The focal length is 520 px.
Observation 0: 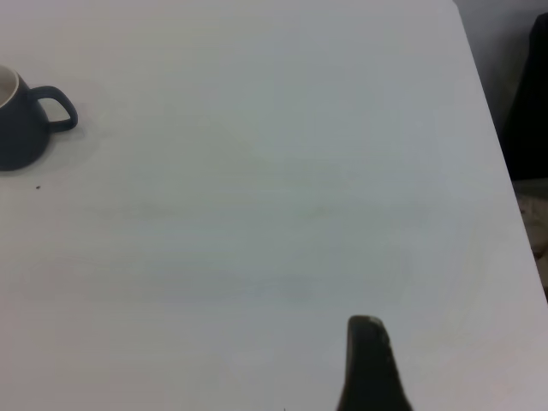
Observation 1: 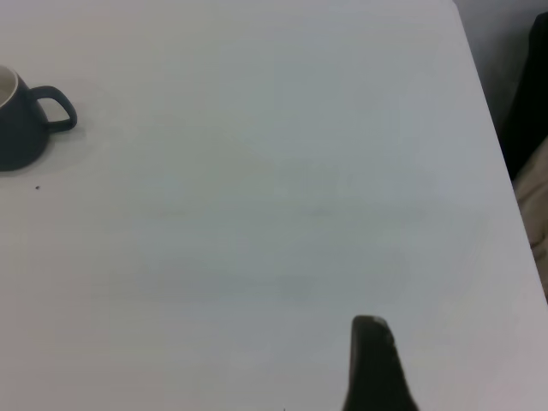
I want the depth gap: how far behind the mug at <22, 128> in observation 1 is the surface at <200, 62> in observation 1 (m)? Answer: 0.119 meters
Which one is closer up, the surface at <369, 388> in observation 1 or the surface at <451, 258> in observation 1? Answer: the surface at <369, 388> in observation 1
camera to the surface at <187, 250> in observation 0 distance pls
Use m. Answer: 0.524 meters
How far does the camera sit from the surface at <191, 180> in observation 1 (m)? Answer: 0.567 meters
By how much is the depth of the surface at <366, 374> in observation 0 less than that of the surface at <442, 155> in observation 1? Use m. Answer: 0.490 meters
